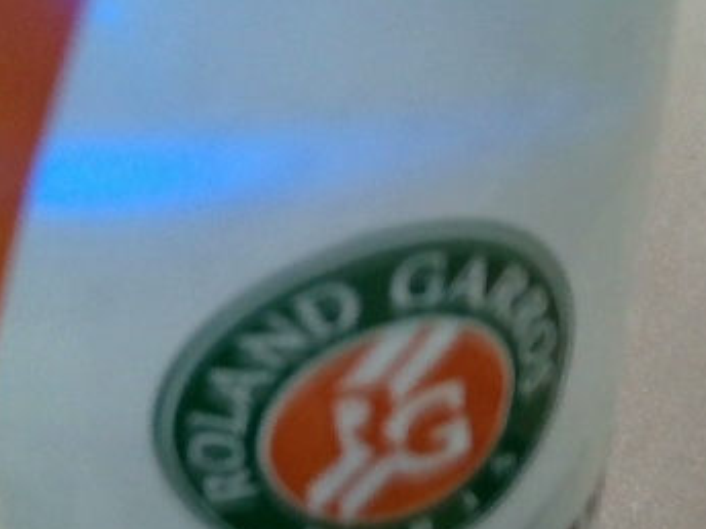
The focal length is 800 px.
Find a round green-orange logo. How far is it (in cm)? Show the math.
Position in the image: (356, 413)
Opposite edges: (175, 491), (570, 318)
Size in pixels = √((570 − 175)² + (491 − 318)²) = 431 px
Actual size ≈ 4.0 cm
Distance = focal length × actual size ÷ size in pixels = 800 × 4.0 ÷ 431 = 7.4 cm
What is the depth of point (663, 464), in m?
0.185
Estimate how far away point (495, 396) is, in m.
0.076
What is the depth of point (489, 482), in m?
0.082
